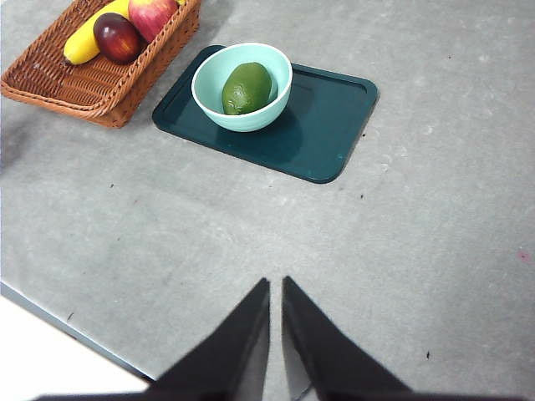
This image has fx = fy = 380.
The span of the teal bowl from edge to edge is 11.6 cm.
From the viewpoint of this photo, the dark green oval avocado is 43.8 cm away.
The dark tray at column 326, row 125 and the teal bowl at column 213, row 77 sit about 15.1 cm from each other.
